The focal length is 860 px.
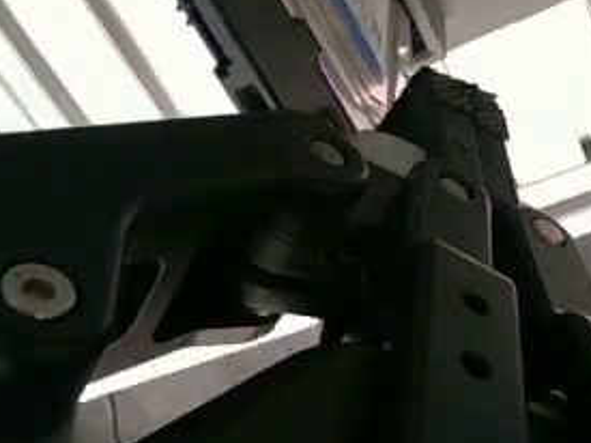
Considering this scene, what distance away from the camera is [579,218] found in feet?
1.250

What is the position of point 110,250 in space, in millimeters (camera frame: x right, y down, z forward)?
(-17, 3, 83)

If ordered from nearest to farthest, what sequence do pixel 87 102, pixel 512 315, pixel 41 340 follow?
pixel 41 340, pixel 512 315, pixel 87 102

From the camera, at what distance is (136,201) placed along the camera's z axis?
9.0 cm

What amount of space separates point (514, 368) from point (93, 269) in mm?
42

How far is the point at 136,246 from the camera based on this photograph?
93mm

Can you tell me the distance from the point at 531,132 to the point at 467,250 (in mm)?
268

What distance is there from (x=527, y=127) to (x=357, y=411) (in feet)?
0.979

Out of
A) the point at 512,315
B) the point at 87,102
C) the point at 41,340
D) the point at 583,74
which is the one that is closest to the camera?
the point at 41,340

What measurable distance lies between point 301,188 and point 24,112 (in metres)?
0.309

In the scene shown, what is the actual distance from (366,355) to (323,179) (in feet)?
0.087

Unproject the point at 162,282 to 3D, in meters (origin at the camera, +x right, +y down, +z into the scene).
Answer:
(-0.015, 0.007, 0.100)

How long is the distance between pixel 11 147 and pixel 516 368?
55 mm

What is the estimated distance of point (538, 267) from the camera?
0.114 meters

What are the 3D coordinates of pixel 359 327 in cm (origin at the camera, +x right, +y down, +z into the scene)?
(0.8, 1.3, 10.6)

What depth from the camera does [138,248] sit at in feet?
0.307

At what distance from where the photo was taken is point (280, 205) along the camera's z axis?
0.106 metres

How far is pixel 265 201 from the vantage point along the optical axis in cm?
10.4

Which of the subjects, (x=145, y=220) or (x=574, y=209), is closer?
(x=145, y=220)

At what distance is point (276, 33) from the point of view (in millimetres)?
180

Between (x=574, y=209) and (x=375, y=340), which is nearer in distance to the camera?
(x=375, y=340)

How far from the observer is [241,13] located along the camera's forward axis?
0.586 ft
